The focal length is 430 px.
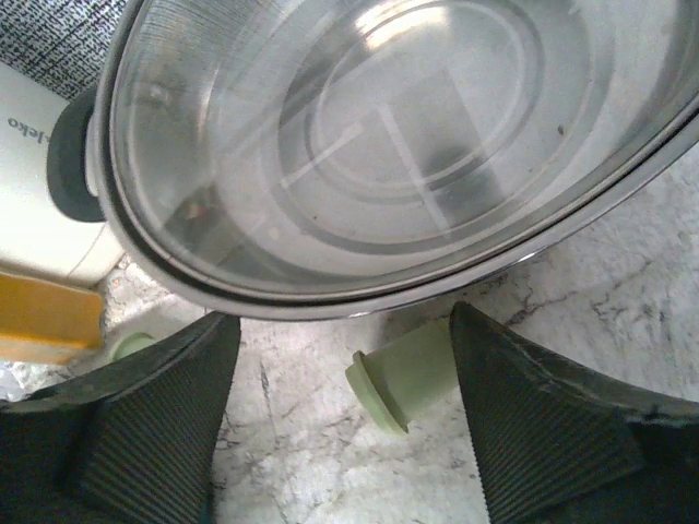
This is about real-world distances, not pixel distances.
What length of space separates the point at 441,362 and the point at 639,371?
68 mm

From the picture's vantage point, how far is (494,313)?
0.18 metres

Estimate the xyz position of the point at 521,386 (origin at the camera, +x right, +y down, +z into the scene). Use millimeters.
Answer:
(35, 25, 88)

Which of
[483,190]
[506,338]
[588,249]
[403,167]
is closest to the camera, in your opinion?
[506,338]

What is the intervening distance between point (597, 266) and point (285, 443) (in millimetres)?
156

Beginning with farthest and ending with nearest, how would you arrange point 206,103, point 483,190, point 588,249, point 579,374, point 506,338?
point 206,103, point 483,190, point 588,249, point 506,338, point 579,374

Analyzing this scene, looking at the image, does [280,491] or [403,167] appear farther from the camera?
[403,167]

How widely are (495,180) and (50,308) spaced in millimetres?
262

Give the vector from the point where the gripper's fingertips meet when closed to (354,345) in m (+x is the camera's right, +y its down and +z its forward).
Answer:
(0.007, 0.020, 0.051)

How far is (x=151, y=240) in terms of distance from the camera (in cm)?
16.5

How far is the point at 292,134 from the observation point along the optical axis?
0.25 metres

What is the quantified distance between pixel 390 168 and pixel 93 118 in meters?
0.15

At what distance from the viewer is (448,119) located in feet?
0.71

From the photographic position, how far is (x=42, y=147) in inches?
9.44

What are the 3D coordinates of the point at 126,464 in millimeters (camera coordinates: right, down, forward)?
(-39, 34, 73)

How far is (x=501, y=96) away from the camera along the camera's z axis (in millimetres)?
204

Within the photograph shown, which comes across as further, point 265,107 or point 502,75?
point 265,107

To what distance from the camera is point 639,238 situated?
0.525ft

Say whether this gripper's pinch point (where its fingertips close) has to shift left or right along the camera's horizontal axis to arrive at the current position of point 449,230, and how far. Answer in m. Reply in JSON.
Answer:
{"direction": "right", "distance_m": 0.049}

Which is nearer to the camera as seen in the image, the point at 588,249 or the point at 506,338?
the point at 506,338

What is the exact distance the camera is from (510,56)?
0.21m

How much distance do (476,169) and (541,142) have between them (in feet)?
0.10

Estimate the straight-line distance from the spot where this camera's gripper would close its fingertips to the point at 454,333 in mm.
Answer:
41

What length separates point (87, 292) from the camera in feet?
0.93

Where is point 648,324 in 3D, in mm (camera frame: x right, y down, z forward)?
(105, 21, 151)

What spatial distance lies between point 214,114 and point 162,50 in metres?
0.04

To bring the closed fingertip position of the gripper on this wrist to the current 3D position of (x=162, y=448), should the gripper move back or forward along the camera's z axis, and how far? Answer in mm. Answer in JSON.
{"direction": "back", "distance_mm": 62}
